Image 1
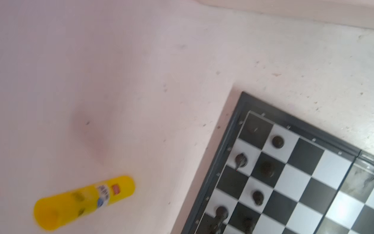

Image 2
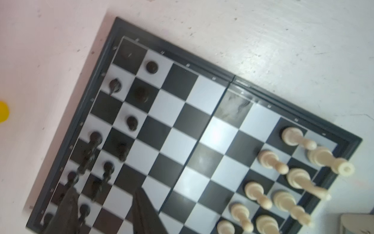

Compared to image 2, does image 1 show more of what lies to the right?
no
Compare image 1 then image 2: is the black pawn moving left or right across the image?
left
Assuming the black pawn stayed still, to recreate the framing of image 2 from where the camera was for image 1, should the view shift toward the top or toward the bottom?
toward the bottom
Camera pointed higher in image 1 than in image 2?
yes
